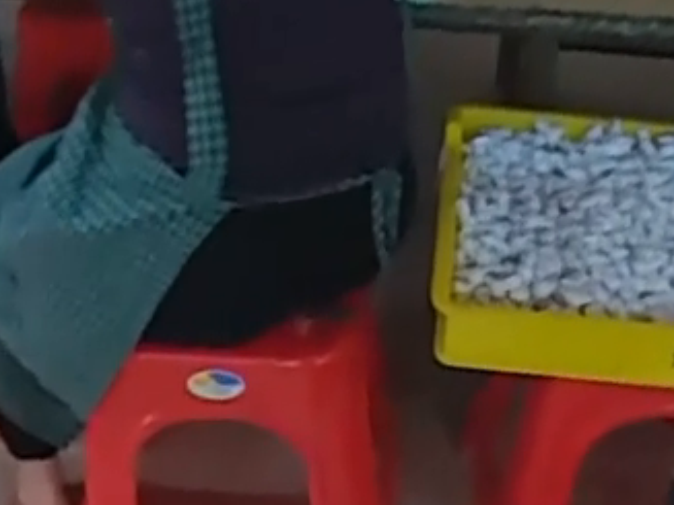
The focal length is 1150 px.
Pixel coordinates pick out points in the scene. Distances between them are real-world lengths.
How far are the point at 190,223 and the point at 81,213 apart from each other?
11.8 cm

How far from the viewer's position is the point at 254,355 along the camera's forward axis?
1.247m

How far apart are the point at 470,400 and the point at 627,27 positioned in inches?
24.13

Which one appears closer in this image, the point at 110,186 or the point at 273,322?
the point at 110,186

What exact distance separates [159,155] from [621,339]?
497mm

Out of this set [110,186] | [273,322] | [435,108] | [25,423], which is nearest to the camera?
[110,186]

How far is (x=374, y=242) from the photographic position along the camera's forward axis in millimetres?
1241

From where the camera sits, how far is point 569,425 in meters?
1.284

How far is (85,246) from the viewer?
115.3cm

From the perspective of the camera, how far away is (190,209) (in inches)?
43.40

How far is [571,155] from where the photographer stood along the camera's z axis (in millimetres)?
1386

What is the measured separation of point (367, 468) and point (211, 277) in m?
0.347

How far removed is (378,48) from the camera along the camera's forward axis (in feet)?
4.261

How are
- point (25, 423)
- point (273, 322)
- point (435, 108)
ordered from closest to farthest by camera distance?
point (273, 322) → point (25, 423) → point (435, 108)

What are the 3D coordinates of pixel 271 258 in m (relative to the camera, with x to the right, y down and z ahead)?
(-0.067, 0.006, 1.196)

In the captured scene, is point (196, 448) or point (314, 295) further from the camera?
point (196, 448)

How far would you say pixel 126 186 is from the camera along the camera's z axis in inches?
43.85

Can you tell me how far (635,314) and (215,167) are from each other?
46.1 cm

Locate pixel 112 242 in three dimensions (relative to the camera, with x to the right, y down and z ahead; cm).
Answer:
(-21.6, -1.0, 113.2)

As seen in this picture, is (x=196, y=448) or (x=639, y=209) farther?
(x=196, y=448)

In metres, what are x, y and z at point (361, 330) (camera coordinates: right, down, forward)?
(0.027, 0.085, 1.248)

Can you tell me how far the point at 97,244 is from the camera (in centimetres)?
114.4

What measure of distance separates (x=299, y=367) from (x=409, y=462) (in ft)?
1.596
